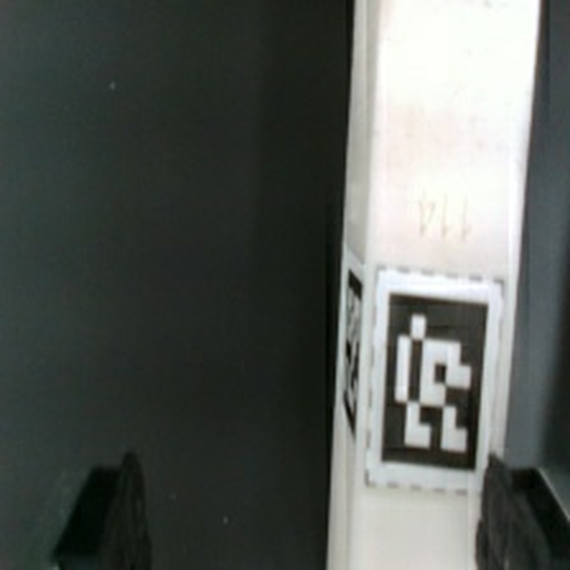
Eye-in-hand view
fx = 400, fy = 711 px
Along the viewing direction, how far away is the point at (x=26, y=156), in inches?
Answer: Roughly 4.1 inches.
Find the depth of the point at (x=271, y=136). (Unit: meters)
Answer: Roughly 0.105 meters.
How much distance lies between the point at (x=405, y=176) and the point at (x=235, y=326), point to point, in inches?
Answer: Roughly 2.0 inches.
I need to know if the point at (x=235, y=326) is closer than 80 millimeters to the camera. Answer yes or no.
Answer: No.
